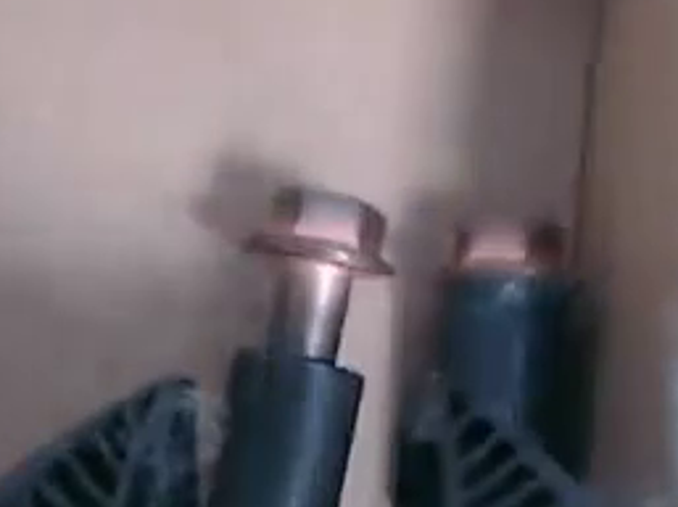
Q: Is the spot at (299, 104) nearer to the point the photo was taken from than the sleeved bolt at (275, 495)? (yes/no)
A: No.
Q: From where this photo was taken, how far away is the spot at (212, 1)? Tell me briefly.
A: Roughly 19 centimetres from the viewpoint.
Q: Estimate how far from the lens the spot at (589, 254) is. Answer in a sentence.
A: I'd say 17 centimetres.
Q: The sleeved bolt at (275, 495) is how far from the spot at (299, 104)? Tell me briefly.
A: Around 6 centimetres, point to point.
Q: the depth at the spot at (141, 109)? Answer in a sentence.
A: It's 19 centimetres away.
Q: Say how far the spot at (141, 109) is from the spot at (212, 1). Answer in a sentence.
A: My estimate is 2 centimetres.
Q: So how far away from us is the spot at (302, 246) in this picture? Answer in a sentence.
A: The depth is 17 centimetres.
